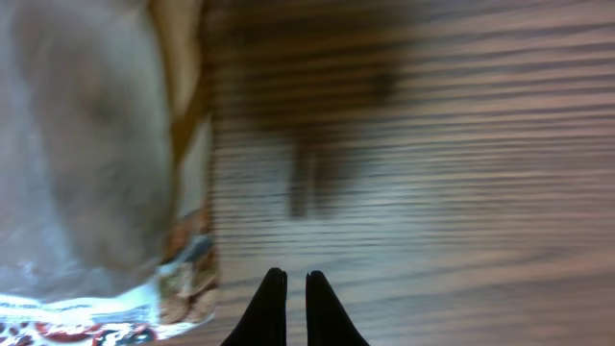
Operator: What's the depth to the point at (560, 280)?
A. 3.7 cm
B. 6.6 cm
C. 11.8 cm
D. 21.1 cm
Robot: C
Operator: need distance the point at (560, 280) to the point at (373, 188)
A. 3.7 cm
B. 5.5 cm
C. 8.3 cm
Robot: C
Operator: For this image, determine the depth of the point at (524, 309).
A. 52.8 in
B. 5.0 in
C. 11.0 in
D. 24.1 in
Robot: B
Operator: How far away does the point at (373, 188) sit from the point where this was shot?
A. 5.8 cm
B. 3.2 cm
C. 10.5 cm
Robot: C
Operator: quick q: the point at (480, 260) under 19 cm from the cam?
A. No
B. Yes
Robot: B
